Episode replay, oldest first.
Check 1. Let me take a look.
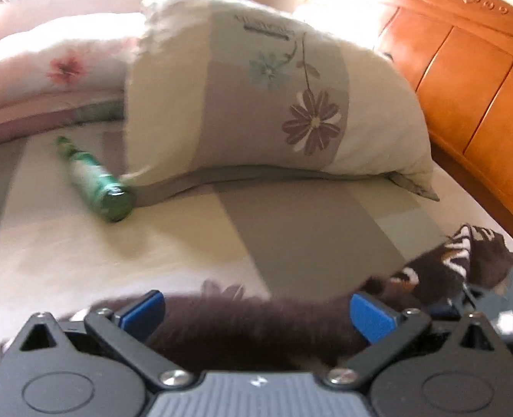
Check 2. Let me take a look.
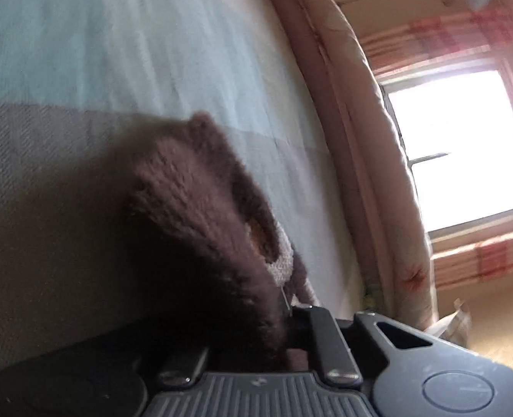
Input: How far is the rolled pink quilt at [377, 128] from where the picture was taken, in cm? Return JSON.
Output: {"answer_cm": 63}
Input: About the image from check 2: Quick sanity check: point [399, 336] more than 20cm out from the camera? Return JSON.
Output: {"answer": false}
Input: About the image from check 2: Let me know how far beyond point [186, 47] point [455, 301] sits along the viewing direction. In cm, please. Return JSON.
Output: {"answer_cm": 181}
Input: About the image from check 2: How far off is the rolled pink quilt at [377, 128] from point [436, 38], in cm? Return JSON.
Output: {"answer_cm": 191}
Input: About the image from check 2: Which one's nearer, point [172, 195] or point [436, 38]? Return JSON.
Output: {"answer": "point [172, 195]"}
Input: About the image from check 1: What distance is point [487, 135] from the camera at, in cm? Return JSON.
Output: {"answer_cm": 63}
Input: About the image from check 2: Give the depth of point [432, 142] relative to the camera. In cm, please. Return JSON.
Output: {"answer_cm": 205}
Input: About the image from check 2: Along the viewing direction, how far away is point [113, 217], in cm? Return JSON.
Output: {"answer_cm": 9}
